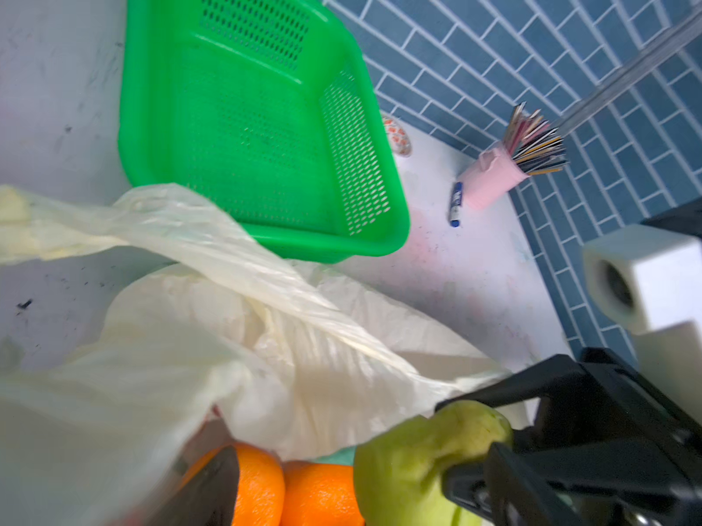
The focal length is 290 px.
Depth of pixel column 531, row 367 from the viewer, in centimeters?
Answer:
14.7 centimeters
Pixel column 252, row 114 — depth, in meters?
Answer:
0.417 meters
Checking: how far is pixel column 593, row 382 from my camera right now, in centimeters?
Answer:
12.8 centimeters
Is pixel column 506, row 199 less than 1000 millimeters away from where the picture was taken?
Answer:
yes
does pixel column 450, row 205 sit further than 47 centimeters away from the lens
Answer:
yes
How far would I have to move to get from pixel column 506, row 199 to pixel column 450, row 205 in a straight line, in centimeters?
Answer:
28.1 centimeters
